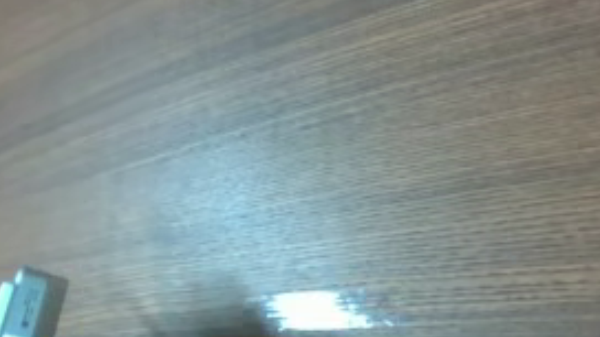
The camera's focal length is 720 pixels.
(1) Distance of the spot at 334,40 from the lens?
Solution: Depth: 15.2 in.
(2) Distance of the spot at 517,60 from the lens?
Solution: Depth: 12.9 in.
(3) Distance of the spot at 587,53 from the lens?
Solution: Depth: 12.3 in.
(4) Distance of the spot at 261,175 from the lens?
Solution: Depth: 15.4 in.
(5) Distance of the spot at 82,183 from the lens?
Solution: Depth: 18.4 in.
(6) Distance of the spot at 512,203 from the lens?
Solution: Depth: 12.4 in.
